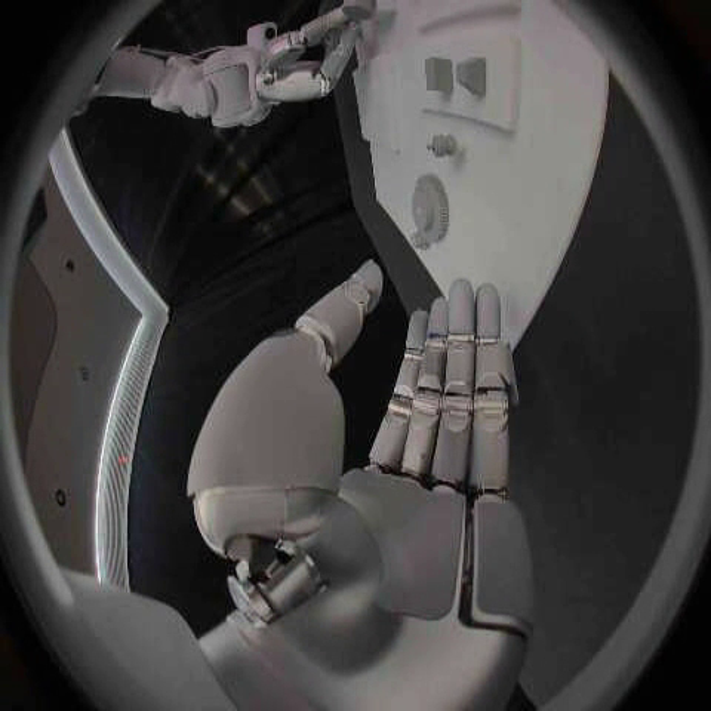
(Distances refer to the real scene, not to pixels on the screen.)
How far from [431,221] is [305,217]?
130.5 cm

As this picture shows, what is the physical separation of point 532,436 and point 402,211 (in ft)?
0.915

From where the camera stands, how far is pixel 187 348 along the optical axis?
3.149ft

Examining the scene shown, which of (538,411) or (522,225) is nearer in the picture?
(522,225)

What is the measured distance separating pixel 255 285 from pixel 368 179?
3.089 ft

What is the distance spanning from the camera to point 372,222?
1.505 feet

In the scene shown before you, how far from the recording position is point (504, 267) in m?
0.120

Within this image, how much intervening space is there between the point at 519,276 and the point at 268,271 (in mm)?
1233

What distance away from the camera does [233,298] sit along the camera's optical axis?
105.4 centimetres

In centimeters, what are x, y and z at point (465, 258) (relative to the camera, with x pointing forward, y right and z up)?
(16.4, 10.0, 7.5)

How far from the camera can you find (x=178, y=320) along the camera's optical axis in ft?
3.571

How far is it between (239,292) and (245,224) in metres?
0.425

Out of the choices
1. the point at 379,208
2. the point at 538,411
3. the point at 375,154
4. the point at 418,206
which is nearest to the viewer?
the point at 538,411

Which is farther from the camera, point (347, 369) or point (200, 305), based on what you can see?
point (200, 305)

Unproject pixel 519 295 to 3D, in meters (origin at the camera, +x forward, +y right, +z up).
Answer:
(0.114, 0.114, 0.036)

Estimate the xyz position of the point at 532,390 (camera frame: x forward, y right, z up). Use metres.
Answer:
(0.133, 0.147, -0.022)

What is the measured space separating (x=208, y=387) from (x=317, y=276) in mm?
711

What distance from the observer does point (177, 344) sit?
99.7 cm

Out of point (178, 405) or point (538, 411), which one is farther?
point (178, 405)

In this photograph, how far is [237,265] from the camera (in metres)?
1.193

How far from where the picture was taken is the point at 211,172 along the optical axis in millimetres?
867

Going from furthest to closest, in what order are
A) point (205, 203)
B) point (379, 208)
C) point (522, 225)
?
point (205, 203) → point (379, 208) → point (522, 225)

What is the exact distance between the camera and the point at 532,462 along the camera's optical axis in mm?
148
